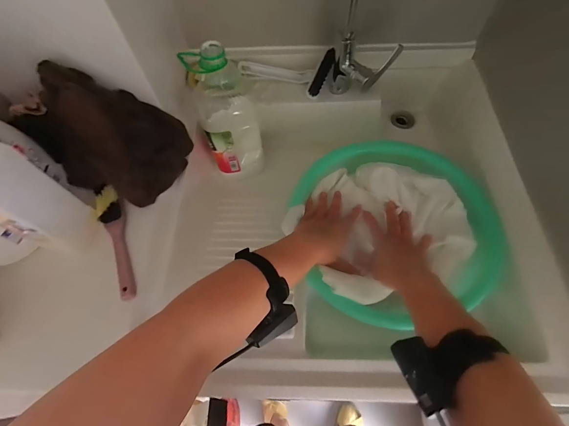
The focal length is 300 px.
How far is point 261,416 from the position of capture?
1166 mm

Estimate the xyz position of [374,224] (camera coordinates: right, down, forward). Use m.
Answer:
(0.168, 0.021, 0.558)

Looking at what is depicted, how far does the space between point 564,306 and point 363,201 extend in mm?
330

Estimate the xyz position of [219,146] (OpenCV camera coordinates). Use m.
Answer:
(-0.130, -0.132, 0.594)

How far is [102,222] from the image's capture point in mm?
510

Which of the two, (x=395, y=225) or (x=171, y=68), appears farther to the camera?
(x=171, y=68)

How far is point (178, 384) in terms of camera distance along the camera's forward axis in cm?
24.6

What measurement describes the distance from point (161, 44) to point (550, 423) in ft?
2.62

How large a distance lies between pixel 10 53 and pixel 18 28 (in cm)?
5.1

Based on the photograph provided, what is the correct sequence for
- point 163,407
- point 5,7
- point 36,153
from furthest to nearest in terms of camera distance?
point 5,7, point 36,153, point 163,407

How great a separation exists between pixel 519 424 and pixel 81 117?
0.66m

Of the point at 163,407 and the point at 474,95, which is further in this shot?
the point at 474,95

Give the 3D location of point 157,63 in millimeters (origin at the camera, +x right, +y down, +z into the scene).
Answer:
(-261, -307, 615)

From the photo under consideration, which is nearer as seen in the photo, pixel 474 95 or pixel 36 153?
pixel 36 153

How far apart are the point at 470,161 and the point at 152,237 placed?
64.6cm

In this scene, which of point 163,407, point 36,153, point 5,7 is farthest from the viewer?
point 5,7

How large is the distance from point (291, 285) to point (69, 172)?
1.499 feet

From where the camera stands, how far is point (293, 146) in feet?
2.39

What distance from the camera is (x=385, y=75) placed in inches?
29.20

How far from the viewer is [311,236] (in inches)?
18.01

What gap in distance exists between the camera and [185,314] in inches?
11.20

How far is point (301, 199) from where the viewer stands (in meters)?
0.58

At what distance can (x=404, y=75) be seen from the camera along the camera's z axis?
0.73 meters
